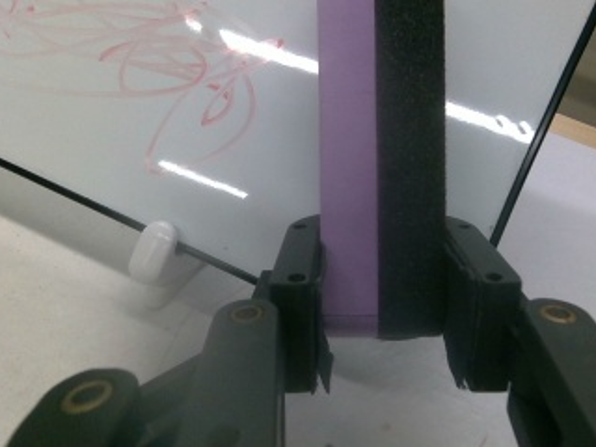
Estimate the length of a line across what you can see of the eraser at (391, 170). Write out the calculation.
Physical size ≈ 2.3 cm
Edges: (321, 170), (444, 170)
Size in the image = 444 - 321 = 123 px
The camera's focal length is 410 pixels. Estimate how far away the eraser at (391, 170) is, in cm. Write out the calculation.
Depth = focal length * physical size / size in the image = 410 * 2.3 / 123 = 7.7 cm
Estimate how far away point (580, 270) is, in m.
0.225
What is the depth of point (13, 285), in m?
0.149
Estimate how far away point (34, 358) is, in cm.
13.3
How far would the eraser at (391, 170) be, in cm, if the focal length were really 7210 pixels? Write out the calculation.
Depth = focal length * physical size / size in the image = 7210 * 2.3 / 123 = 134.8 cm
